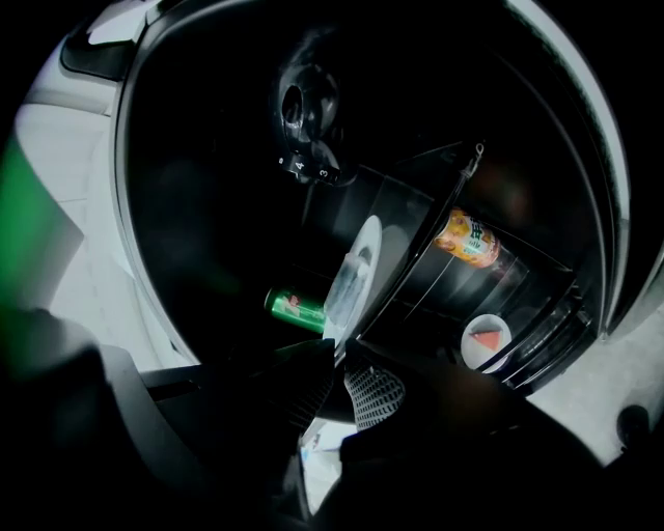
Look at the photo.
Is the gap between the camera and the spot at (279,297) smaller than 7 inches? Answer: no
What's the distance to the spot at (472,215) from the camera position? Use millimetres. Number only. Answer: 167
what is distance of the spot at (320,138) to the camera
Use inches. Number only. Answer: 2.5
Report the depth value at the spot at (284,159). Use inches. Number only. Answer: 2.9
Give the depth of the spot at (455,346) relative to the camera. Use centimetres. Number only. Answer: 34.2
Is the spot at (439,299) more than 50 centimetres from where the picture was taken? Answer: no
